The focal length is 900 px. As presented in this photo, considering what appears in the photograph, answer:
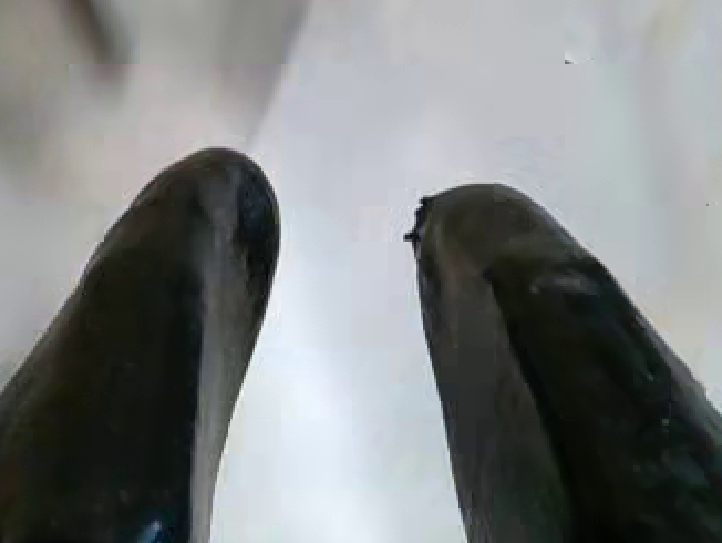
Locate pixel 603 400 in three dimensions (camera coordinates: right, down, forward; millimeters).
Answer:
(16, 9, 64)

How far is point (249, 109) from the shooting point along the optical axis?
64.3 cm

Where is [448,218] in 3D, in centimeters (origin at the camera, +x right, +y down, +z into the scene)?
(0.8, -0.5, 8.9)

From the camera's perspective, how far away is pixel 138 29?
2.041 feet

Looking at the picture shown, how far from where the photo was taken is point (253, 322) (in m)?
0.089

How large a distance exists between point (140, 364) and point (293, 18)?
2.038 ft

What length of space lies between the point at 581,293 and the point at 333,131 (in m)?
0.597

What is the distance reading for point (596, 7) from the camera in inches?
29.85

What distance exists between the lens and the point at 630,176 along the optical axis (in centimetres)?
74.8

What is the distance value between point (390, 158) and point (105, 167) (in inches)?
8.30

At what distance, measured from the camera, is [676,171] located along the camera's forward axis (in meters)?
0.773

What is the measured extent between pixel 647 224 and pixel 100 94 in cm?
45.3

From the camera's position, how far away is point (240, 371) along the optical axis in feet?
0.290

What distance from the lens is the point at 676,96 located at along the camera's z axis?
78.4cm

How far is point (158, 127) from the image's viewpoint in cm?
62.8

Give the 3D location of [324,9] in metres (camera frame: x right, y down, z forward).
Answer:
(-0.029, -0.199, 0.658)
